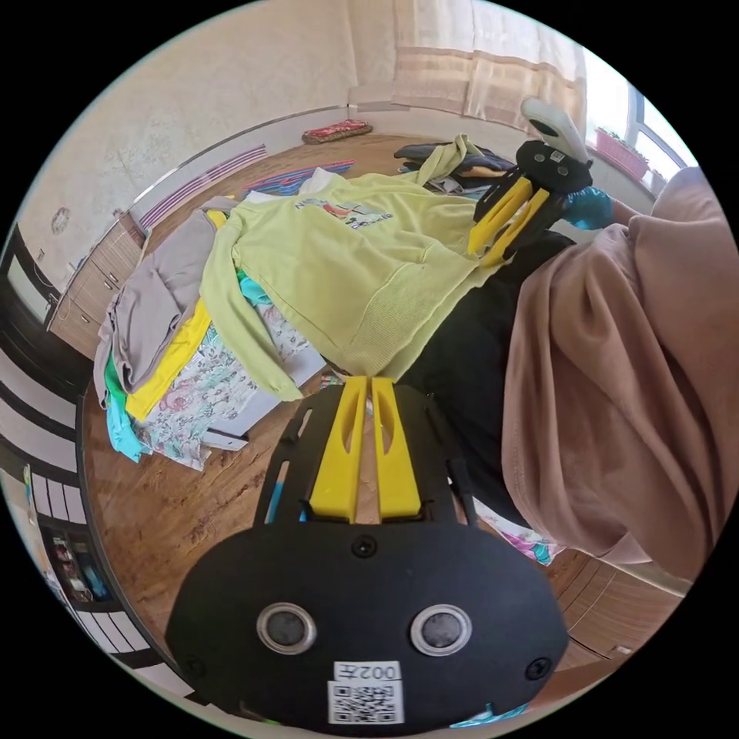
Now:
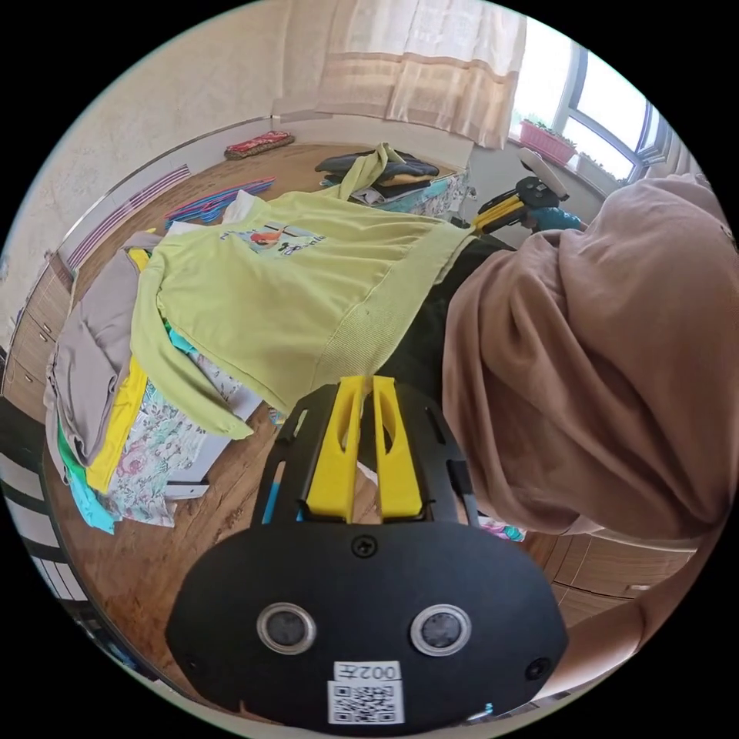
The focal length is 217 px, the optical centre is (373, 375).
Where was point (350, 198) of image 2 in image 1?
[427, 184]
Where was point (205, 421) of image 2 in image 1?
[258, 376]
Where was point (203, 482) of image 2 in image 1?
[243, 437]
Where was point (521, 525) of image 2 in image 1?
[562, 537]
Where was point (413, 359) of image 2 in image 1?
[480, 329]
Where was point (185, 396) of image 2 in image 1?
[244, 346]
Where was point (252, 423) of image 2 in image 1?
[303, 390]
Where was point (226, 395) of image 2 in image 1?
[284, 356]
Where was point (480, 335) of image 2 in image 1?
[553, 312]
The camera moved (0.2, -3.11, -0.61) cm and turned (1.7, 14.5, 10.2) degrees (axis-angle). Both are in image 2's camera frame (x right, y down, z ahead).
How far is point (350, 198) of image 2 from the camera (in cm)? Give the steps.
Match in image 1: (427, 184)
Lens distortion: too large to triangulate
Depth ≈ 50.4 cm
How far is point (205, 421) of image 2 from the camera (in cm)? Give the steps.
Match in image 1: (258, 376)
Lens distortion: too large to triangulate
Depth ≈ 37.3 cm
